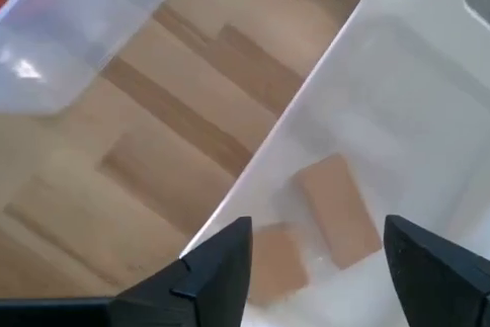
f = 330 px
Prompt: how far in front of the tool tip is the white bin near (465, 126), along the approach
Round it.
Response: ~12 cm

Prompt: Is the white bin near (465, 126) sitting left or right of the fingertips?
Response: right

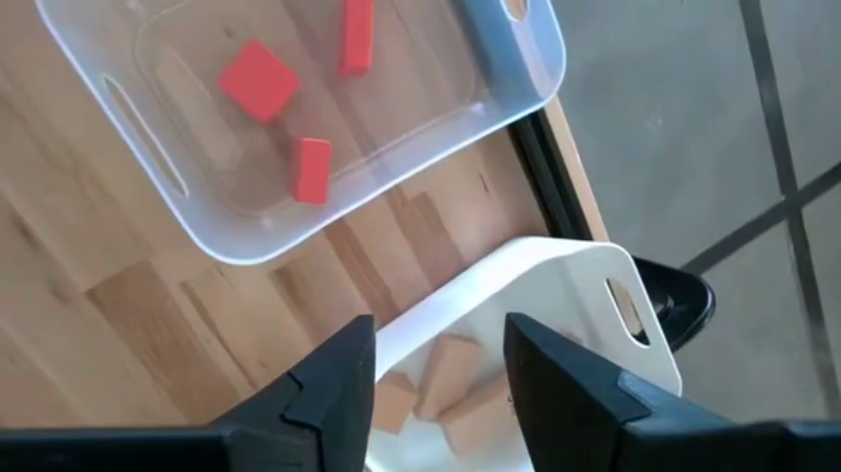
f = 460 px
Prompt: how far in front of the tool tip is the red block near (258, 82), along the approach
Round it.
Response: ~15 cm

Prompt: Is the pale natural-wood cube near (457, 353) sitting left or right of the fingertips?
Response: right

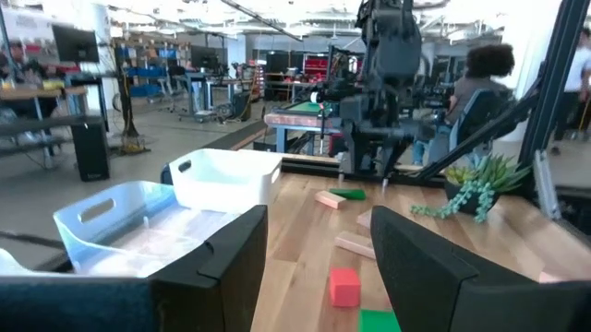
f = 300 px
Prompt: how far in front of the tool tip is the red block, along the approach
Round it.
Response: ~18 cm

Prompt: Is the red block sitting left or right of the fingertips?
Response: right

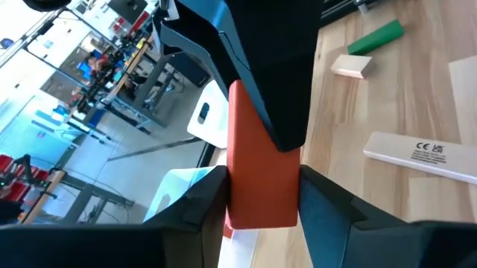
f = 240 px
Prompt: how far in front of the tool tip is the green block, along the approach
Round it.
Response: ~29 cm

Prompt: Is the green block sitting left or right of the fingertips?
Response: right

